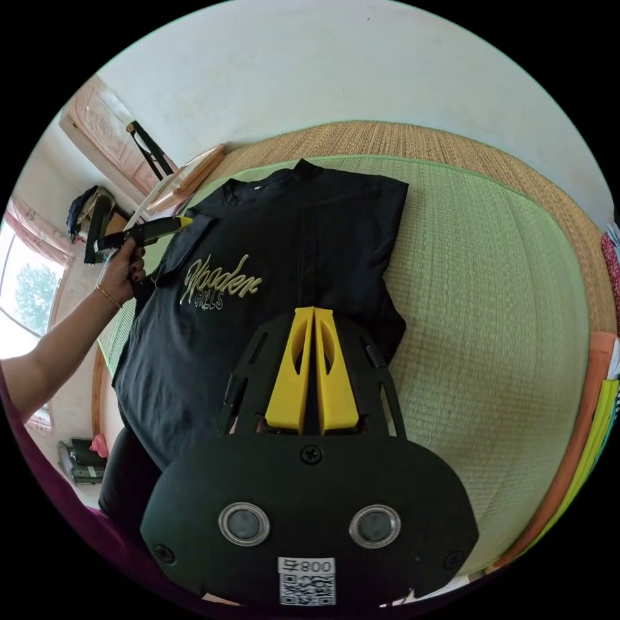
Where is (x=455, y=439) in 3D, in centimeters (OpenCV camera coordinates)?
(16.6, 14.2, 14.0)

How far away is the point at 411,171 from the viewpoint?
279 millimetres

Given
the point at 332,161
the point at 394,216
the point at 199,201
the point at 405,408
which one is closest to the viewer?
the point at 405,408

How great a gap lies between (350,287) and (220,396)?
23.8cm

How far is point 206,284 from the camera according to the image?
0.320 m

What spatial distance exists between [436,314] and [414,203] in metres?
0.205

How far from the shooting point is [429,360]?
0.181 meters

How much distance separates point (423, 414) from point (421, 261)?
196mm

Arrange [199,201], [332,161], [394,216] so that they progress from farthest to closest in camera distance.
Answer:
[199,201]
[332,161]
[394,216]

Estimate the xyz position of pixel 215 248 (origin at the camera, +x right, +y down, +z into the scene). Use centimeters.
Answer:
(-21.9, -15.2, 36.0)

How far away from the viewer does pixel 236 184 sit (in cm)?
43.1

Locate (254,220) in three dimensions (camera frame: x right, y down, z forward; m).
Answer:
(-0.125, -0.204, 0.347)

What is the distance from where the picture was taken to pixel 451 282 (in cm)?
19.8

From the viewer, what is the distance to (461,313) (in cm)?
18.3

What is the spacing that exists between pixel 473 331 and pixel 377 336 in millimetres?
130

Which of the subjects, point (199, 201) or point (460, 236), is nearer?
point (460, 236)

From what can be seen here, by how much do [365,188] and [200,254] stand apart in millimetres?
391

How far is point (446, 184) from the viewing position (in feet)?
0.809

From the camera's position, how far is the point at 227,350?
0.839 ft

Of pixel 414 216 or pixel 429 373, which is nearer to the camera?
pixel 429 373

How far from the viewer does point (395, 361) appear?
193 millimetres

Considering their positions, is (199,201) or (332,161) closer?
(332,161)

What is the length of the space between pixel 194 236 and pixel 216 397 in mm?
427
